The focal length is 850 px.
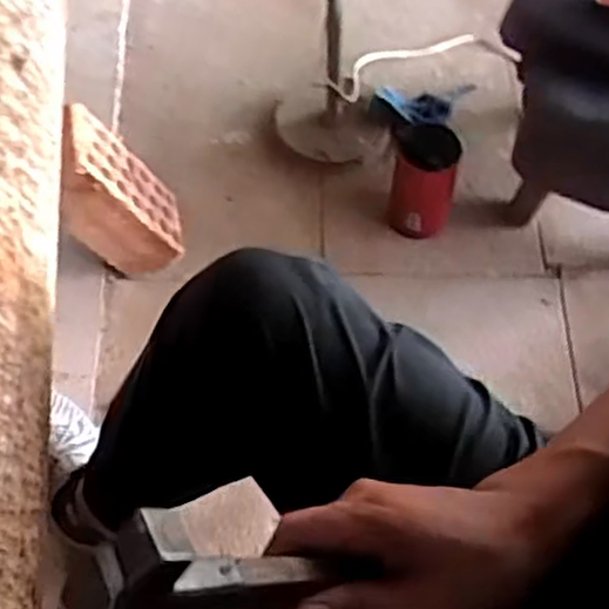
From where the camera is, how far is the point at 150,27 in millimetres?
1407

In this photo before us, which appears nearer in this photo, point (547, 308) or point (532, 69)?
point (532, 69)

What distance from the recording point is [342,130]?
1.221m

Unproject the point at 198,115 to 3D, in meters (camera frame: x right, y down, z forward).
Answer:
(-0.163, -0.290, 1.311)

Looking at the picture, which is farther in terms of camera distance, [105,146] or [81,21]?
[81,21]

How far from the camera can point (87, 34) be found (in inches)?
53.47

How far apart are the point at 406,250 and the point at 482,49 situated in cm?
38.8

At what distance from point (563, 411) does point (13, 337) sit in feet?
2.360

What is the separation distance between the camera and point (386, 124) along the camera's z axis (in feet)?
4.055

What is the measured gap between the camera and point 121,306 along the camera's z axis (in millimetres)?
1118

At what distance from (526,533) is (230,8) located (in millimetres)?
1204

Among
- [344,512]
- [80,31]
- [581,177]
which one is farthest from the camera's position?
[80,31]

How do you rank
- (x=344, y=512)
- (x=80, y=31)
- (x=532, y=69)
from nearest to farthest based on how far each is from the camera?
(x=344, y=512), (x=532, y=69), (x=80, y=31)

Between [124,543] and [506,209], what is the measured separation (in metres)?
0.964

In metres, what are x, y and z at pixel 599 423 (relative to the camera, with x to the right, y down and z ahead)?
(0.160, 0.064, 0.463)

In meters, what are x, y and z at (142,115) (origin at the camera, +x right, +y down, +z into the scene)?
(-0.247, -0.287, 1.295)

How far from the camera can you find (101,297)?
111.3 cm

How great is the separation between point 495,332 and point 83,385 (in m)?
0.533

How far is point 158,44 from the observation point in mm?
1400

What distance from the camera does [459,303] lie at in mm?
1131

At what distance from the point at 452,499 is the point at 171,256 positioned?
2.487 feet

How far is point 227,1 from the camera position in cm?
143.0

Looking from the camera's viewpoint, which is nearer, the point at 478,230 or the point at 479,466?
the point at 479,466
